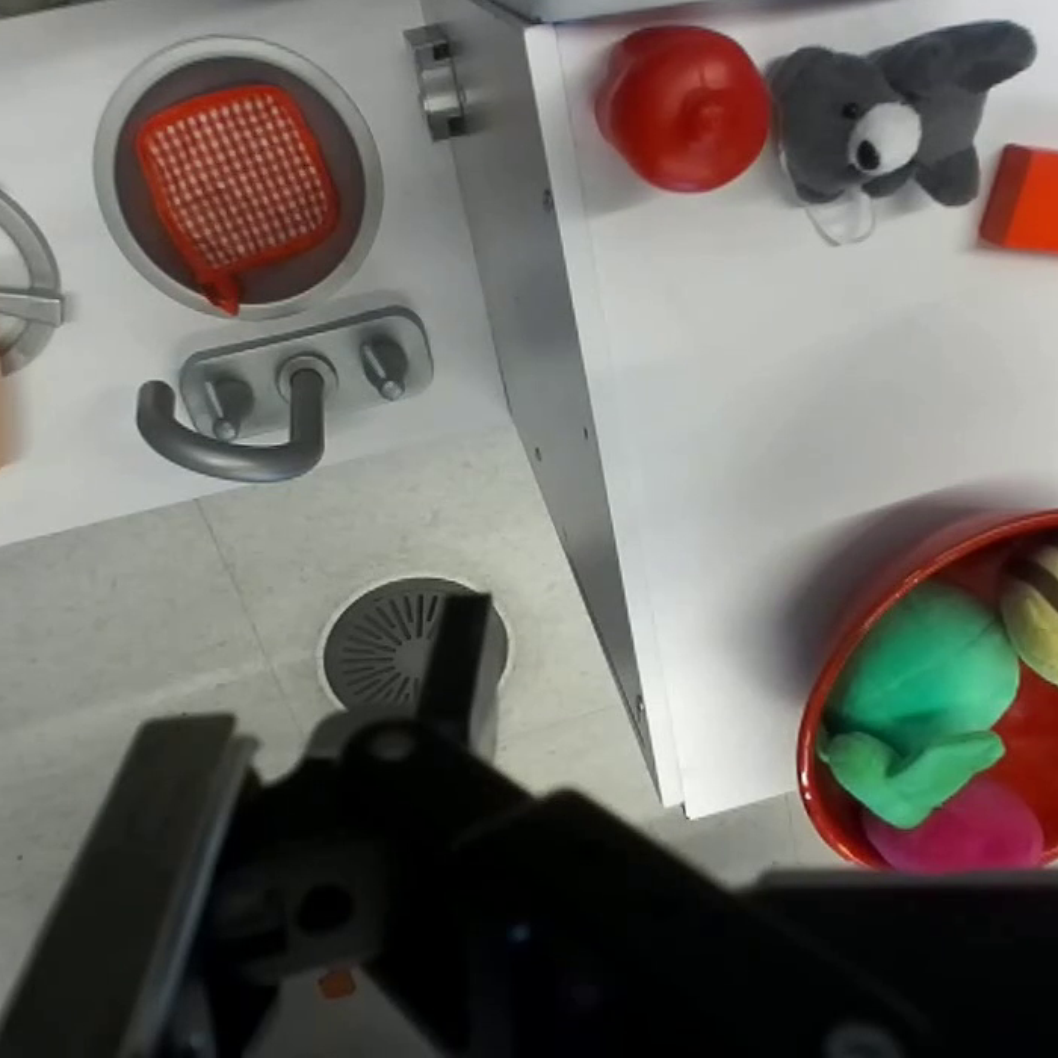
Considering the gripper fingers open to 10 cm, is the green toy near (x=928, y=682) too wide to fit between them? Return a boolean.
False
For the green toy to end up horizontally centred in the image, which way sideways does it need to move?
Left.
